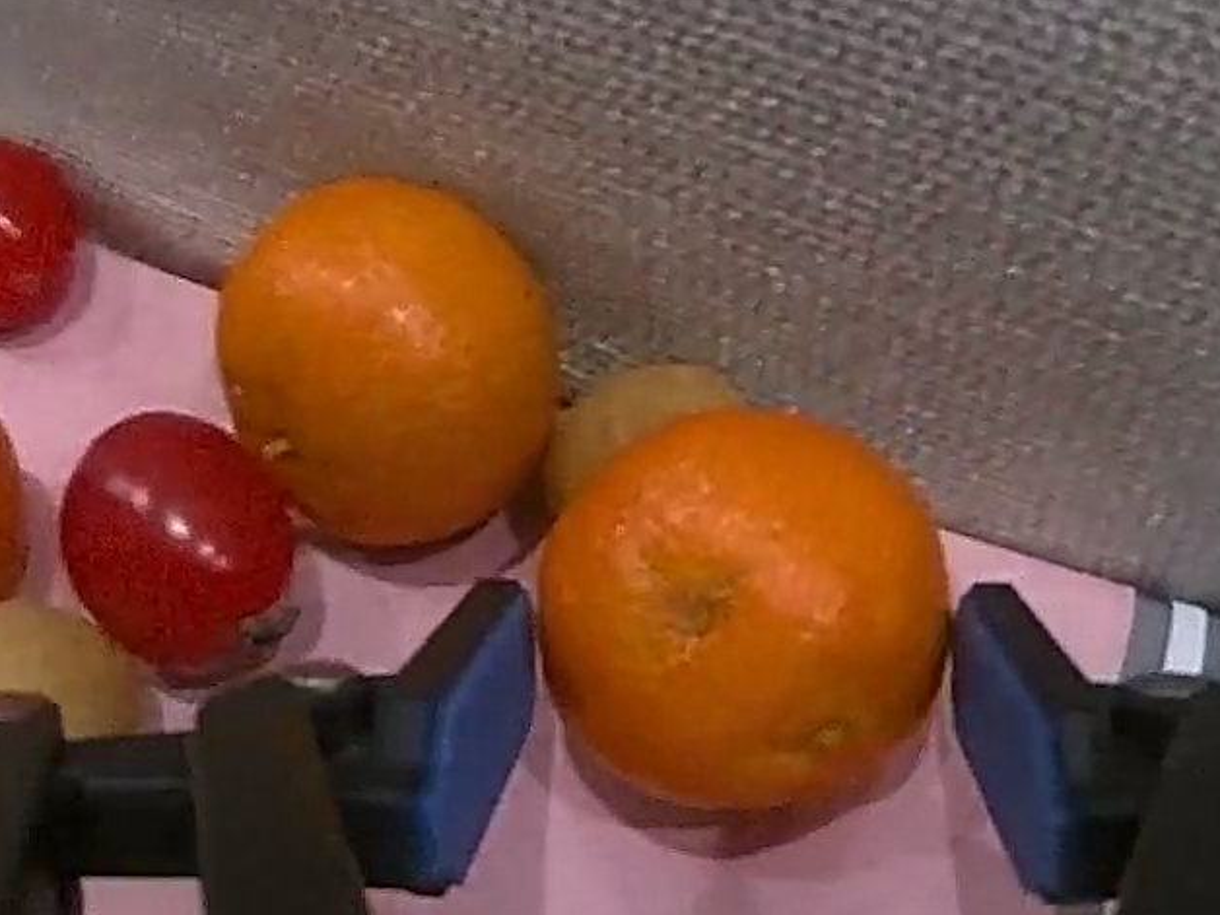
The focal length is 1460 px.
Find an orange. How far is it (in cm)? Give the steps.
Pixel: (743, 589)
Edges: (539, 609), (945, 609)
Span in the image = 945 - 539 = 406 px
Physical span ≈ 3.6 cm
Depth = focal length × physical span / span in the image = 1460 × 3.6 / 406 = 12.9 cm
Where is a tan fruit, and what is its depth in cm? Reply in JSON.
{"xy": [41, 649], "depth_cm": 14.2}
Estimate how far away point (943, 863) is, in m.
0.15
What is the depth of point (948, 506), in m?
0.16
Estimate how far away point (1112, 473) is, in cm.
14.8
